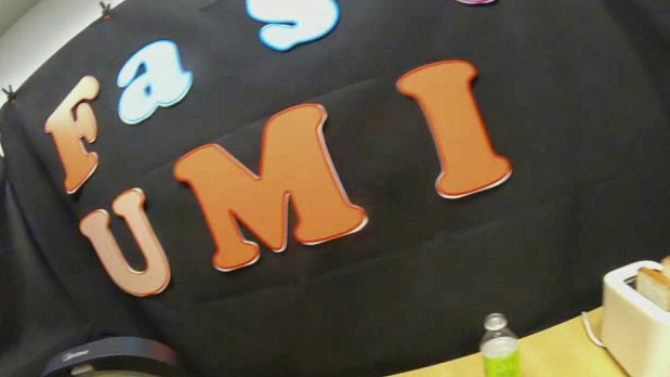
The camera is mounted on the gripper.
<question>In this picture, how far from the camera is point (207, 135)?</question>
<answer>751 mm</answer>
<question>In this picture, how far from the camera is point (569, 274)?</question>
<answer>636 mm</answer>
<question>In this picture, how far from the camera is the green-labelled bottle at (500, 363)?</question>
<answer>424 mm</answer>
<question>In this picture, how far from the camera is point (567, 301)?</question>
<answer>637 mm</answer>
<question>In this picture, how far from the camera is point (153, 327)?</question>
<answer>857 mm</answer>
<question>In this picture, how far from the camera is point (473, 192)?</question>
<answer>673 mm</answer>
